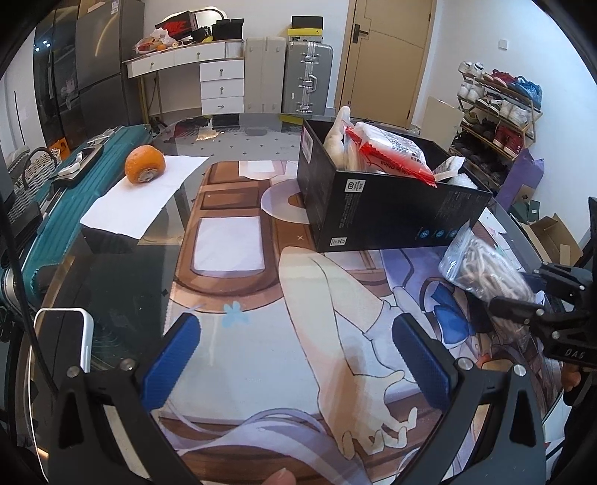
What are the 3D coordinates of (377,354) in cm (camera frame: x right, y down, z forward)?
(5.2, 6.9, 13.1)

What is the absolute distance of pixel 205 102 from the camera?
1.432 meters

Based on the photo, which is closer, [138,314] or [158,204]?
[138,314]

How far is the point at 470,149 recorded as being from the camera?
1230 mm

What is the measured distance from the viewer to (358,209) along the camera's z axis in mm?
157

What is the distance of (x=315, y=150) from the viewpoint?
17.3 cm

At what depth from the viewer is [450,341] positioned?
0.447ft

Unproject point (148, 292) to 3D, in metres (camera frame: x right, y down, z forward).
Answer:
(-0.112, 0.034, 0.144)

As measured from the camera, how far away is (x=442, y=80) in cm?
148.7

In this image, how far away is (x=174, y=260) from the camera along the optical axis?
16.7 cm

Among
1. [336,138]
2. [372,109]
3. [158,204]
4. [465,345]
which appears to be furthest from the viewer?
[372,109]

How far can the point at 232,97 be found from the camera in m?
1.446

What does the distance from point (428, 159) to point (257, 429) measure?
0.327 meters

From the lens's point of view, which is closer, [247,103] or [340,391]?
[340,391]

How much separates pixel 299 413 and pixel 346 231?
13.0 cm

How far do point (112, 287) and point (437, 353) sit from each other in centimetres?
21.8

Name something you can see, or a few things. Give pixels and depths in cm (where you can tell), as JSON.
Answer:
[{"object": "orange", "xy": [144, 164], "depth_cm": 22.0}, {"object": "black box", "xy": [372, 209], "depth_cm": 15.8}, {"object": "shoe rack", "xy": [496, 108]}, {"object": "white-edged phone", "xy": [66, 336]}, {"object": "white paper sheet", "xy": [141, 193], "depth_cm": 22.5}, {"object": "printed mat", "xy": [261, 336], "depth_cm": 13.4}]

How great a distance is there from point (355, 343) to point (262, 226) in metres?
0.124
